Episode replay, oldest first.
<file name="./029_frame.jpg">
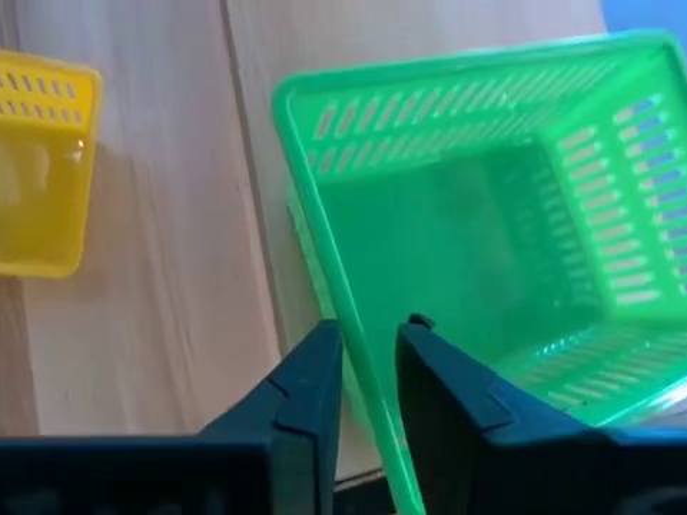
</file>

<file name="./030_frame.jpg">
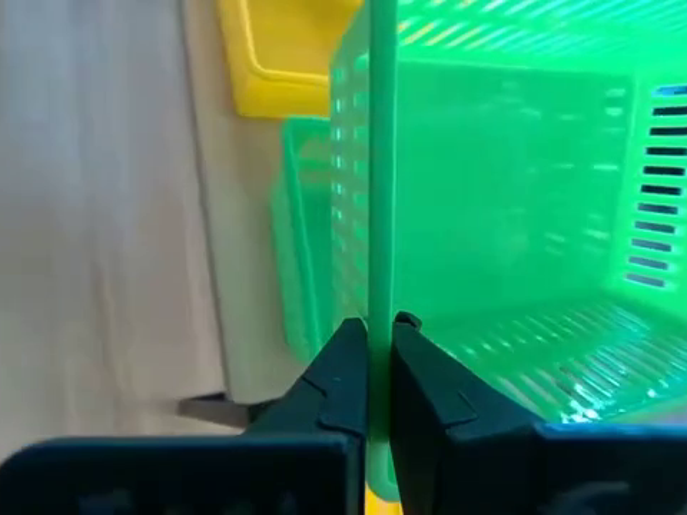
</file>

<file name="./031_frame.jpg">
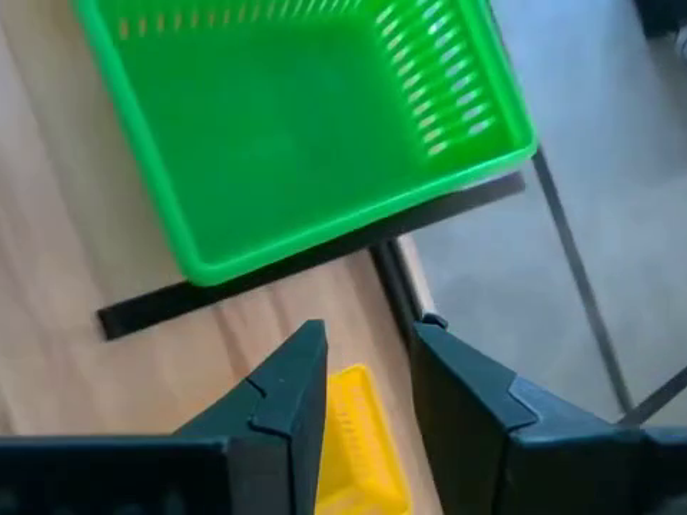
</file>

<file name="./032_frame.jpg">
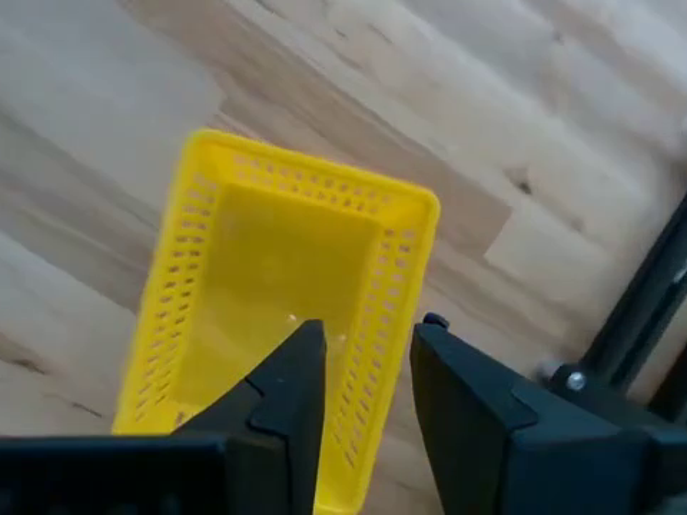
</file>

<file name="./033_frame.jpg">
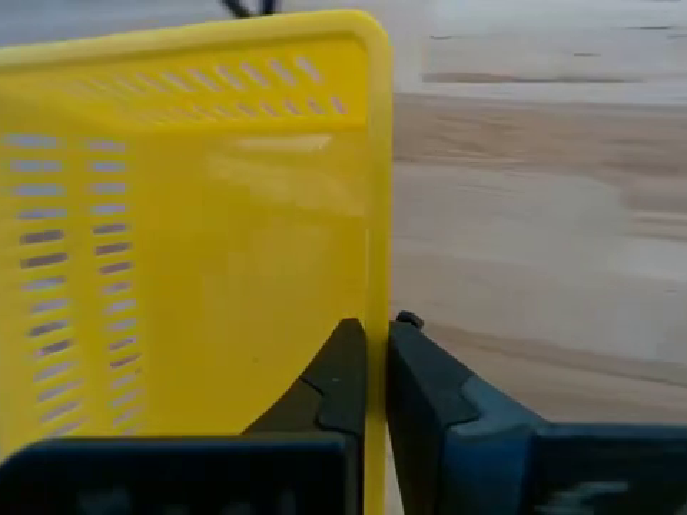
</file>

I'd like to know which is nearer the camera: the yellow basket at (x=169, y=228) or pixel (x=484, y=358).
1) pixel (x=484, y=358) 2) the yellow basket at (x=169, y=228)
2) the yellow basket at (x=169, y=228)
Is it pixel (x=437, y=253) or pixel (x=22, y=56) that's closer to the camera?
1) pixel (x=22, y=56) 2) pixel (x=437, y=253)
1) pixel (x=22, y=56)
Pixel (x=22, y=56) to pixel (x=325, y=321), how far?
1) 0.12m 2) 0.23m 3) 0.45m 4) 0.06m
1) 0.12m
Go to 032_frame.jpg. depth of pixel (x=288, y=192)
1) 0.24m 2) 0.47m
1) 0.24m
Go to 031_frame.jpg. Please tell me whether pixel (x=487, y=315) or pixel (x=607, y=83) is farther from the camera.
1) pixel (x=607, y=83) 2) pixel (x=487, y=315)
1) pixel (x=607, y=83)
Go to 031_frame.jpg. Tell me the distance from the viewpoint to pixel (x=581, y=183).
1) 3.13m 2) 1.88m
2) 1.88m
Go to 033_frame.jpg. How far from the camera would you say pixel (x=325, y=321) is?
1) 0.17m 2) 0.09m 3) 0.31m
1) 0.17m
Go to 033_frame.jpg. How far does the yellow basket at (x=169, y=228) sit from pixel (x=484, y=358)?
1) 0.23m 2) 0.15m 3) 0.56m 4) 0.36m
2) 0.15m
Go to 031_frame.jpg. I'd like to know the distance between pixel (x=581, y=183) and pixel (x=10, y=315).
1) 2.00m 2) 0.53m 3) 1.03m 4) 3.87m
1) 2.00m
